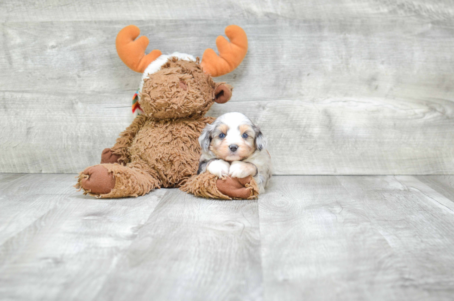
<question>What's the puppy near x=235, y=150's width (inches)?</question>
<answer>4.8 in, roughly.</answer>
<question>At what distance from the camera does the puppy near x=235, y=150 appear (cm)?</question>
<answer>That's 113.1 cm.</answer>
